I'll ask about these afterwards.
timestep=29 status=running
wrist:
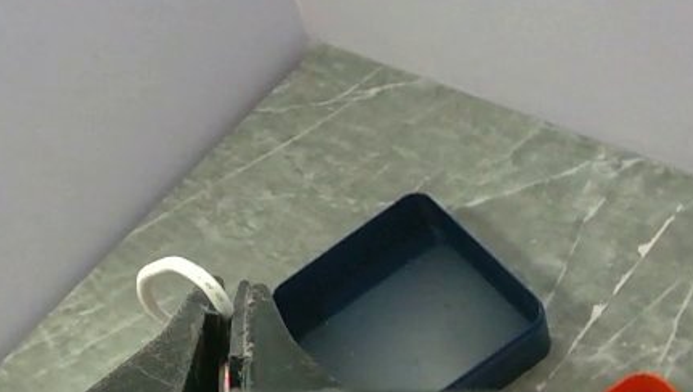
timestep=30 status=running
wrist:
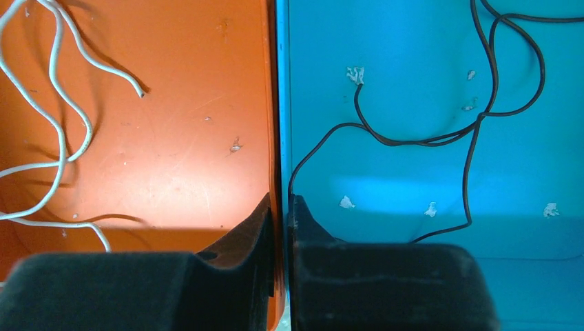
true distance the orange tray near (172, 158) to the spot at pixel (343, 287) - 161 millimeters
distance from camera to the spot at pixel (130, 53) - 153 millimeters
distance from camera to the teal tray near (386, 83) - 152 millimeters
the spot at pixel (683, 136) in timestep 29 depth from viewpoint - 653 millimeters
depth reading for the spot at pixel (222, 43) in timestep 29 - 878 millimeters
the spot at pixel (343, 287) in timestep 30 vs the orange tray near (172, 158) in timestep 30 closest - the spot at pixel (343, 287) in timestep 30
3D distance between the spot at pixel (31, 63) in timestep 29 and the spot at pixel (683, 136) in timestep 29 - 636 millimeters
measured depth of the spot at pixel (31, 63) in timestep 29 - 705 millimeters
